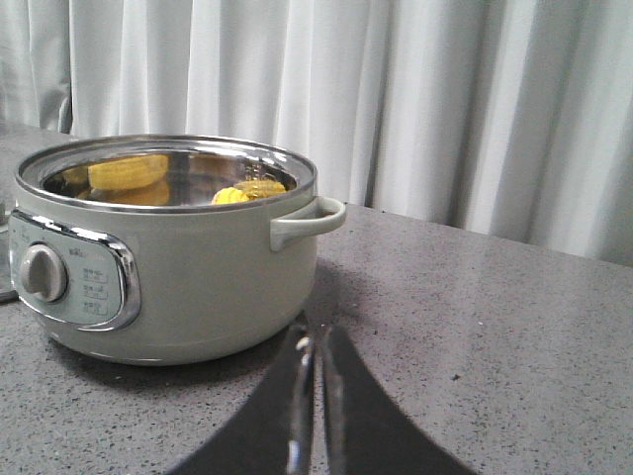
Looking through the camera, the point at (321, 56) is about 0.71 m away.
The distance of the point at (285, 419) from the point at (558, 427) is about 0.33 m.
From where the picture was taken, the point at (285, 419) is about 0.08 m away.
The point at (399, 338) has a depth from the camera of 0.43 m.
